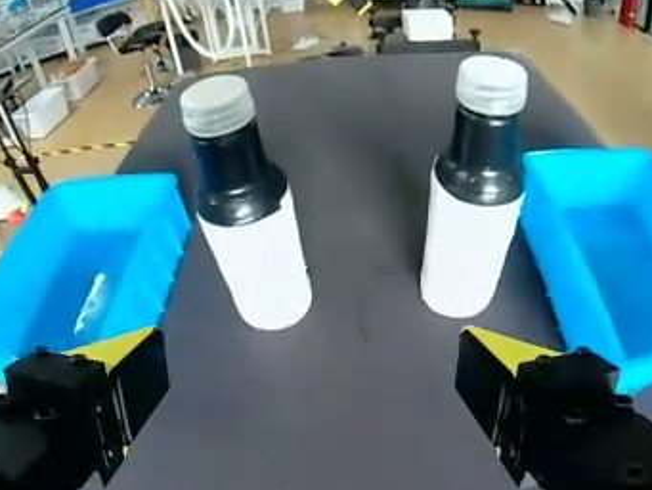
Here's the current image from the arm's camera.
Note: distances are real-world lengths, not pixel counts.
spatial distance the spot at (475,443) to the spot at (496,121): 211 mm
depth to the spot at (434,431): 256 mm
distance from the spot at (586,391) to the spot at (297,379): 254 mm
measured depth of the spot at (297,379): 294 mm
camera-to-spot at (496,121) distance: 196 mm
